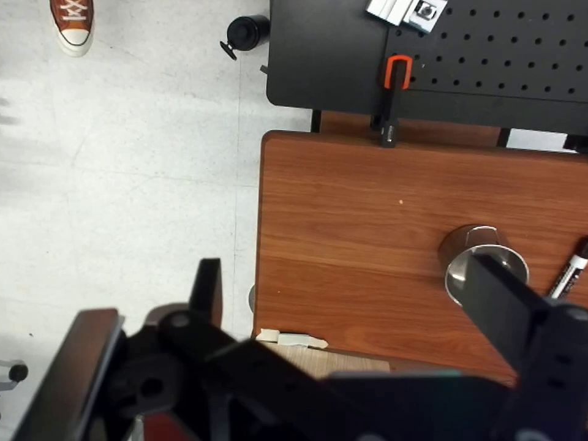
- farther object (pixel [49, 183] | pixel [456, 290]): Pixel [49, 183]
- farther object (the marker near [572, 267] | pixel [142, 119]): Pixel [142, 119]
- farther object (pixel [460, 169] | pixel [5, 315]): Pixel [5, 315]
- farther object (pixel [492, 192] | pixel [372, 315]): Pixel [372, 315]
